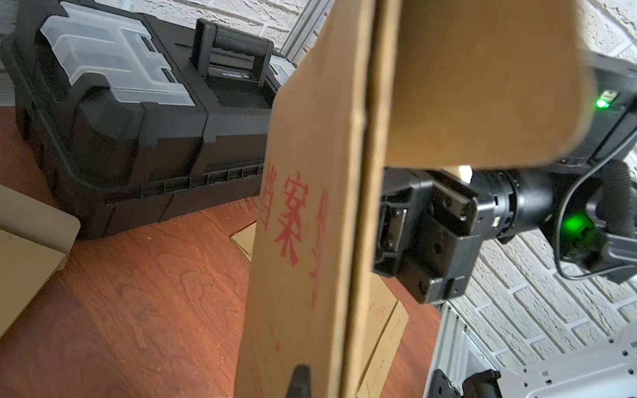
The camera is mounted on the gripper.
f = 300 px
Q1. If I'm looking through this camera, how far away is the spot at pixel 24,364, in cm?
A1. It's about 27.0 cm away.

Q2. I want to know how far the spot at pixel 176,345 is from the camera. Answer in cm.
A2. Roughly 35.1 cm from the viewpoint.

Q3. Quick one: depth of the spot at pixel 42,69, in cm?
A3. Close to 29.0 cm.

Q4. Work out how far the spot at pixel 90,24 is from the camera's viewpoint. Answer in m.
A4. The camera is 0.303 m from the spot at pixel 90,24.

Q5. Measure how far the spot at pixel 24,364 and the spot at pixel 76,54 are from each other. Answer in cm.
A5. Straight line: 26.5 cm.

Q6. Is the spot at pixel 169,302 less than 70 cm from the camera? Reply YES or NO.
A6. YES

